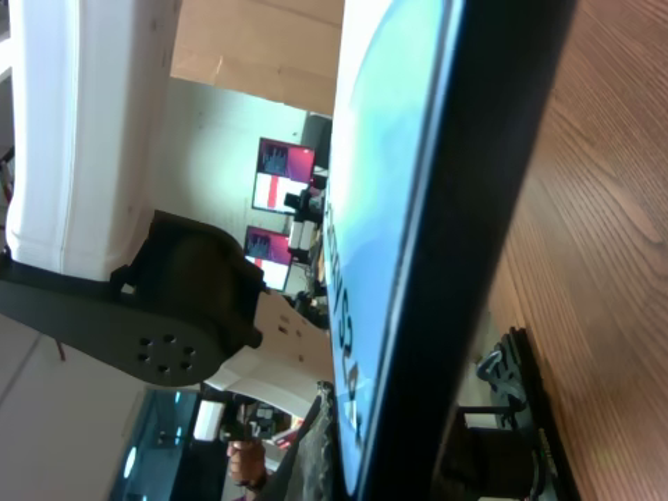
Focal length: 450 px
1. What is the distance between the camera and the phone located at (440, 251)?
Around 0.037 meters.
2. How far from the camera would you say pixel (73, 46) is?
Around 0.184 meters.
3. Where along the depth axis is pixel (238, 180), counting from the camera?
Around 3.720 meters.
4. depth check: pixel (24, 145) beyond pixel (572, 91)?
No.
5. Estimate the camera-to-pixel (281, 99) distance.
Around 0.748 meters.
